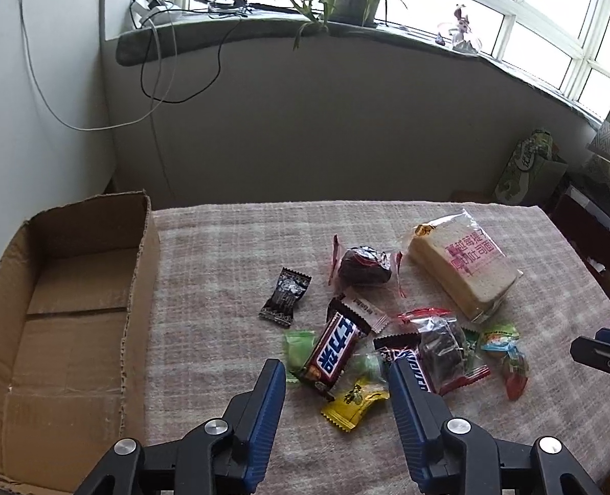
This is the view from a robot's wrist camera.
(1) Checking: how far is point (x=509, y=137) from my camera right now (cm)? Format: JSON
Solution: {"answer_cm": 77.2}
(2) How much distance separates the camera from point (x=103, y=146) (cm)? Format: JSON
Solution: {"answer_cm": 56.2}
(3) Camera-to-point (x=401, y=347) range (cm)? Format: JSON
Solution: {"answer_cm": 23.5}
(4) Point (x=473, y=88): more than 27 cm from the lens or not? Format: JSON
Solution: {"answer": true}
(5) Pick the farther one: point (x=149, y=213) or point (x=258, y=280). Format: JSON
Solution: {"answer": "point (x=258, y=280)"}
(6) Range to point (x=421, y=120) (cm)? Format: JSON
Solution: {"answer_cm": 71.6}
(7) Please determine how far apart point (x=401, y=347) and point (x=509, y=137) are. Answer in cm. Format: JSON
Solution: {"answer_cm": 87.0}
